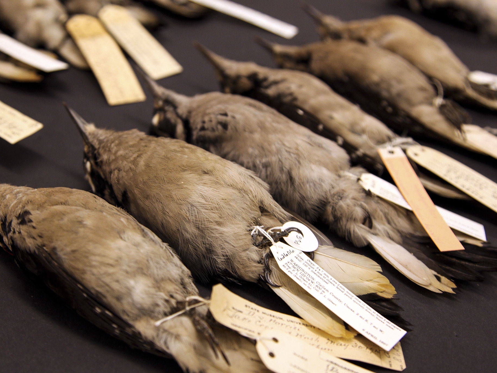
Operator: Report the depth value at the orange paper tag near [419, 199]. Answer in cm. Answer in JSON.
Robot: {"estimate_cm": 28.3}
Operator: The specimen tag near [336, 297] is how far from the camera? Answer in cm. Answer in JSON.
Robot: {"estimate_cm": 22.6}
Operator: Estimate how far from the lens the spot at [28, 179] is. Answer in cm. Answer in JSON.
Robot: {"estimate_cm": 31.3}
